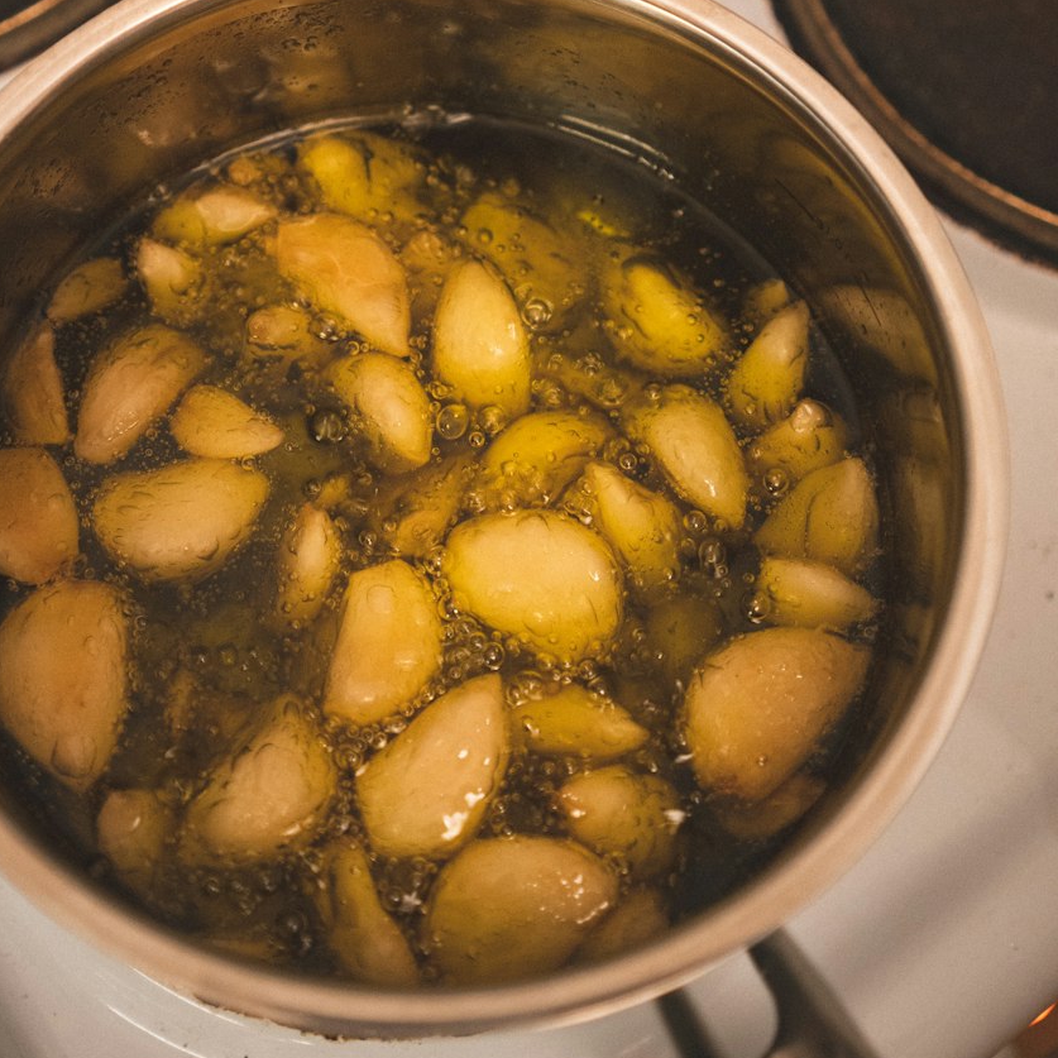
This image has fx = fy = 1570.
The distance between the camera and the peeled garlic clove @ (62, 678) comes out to 9.7 in.
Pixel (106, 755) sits 9.7 in from the camera.
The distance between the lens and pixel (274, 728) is 9.6 in.
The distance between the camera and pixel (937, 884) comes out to 10.3 in.
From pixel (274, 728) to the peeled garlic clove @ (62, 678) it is 1.3 in.
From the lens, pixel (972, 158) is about 11.1 in away.
